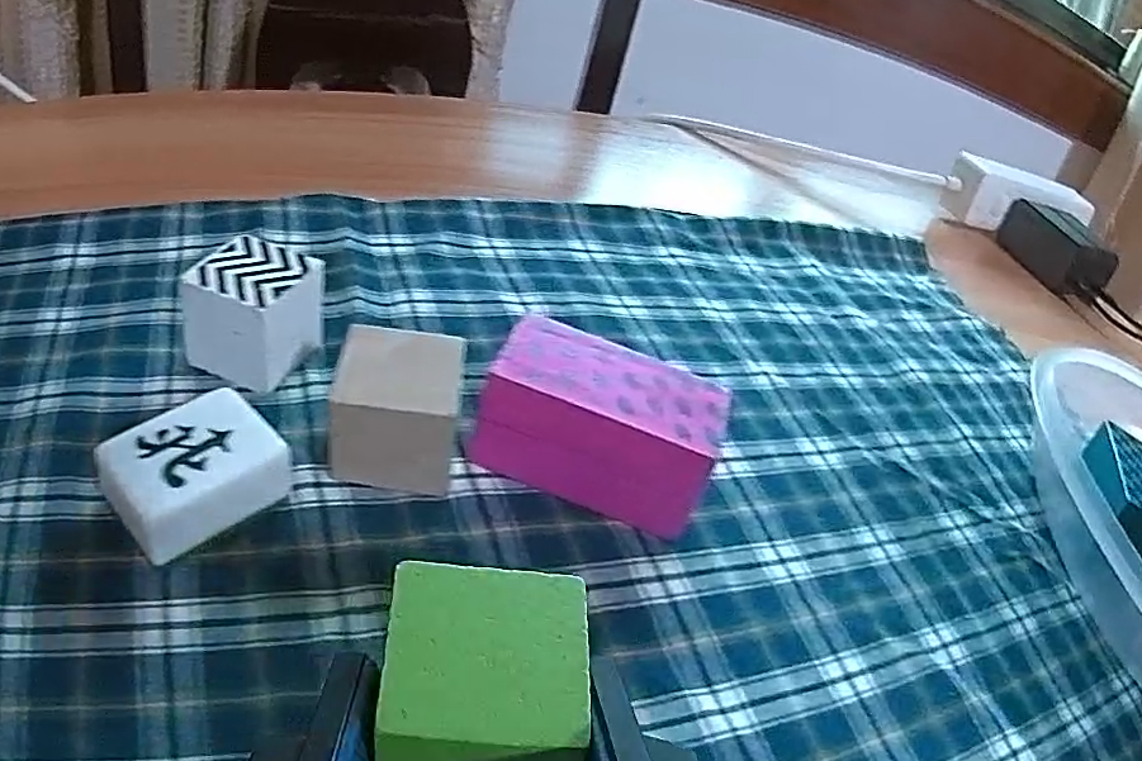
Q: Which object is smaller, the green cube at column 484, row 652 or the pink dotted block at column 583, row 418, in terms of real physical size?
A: green cube
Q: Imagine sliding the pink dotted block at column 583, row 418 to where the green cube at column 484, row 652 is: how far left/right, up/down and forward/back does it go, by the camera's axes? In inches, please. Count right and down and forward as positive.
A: [-1.0, +1.5, -3.0]
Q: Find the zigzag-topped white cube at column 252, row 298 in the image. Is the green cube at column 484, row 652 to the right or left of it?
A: right
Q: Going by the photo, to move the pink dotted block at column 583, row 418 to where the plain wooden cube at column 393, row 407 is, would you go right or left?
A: left
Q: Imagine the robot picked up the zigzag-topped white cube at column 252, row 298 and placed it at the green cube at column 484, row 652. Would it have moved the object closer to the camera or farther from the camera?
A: closer
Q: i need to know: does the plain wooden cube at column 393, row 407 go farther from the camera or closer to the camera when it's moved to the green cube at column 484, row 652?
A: closer
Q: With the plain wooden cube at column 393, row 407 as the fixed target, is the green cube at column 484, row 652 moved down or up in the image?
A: up
